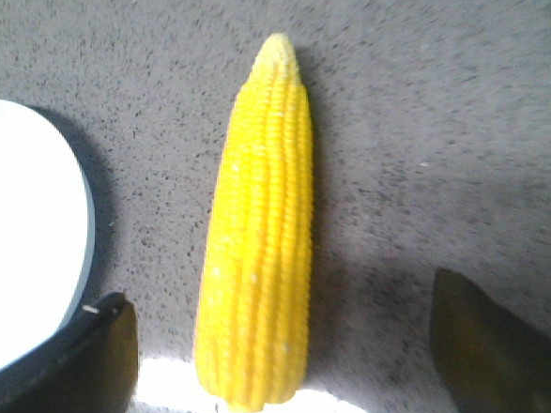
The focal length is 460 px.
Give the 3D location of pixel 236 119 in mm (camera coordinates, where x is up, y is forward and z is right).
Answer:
(43, 229, -20)

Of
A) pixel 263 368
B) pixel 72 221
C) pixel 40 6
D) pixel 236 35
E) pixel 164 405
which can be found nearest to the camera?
pixel 263 368

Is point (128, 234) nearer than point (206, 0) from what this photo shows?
Yes

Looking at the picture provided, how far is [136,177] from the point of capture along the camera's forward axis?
10.89 inches

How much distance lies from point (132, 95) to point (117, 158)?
0.137ft

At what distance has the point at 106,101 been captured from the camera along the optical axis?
0.966 feet

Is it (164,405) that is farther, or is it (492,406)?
(164,405)

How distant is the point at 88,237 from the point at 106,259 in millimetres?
20

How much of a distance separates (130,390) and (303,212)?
120 millimetres

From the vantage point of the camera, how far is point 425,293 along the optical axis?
8.85 inches

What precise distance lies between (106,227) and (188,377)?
0.10m

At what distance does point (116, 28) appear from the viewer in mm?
308

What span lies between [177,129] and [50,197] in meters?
0.09

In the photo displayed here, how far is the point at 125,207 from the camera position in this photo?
274mm

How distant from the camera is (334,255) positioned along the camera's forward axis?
239mm

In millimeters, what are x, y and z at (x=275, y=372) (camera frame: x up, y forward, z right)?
(-69, 196, 0)

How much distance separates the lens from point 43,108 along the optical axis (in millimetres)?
305

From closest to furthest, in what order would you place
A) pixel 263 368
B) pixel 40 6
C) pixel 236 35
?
pixel 263 368 < pixel 236 35 < pixel 40 6

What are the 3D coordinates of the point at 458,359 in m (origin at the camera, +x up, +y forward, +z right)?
(-0.034, 0.104, 0.041)

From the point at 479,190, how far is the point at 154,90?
7.75 inches

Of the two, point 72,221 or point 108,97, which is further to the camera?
point 108,97

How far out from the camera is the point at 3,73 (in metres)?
0.32

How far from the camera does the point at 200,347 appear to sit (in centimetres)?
20.4
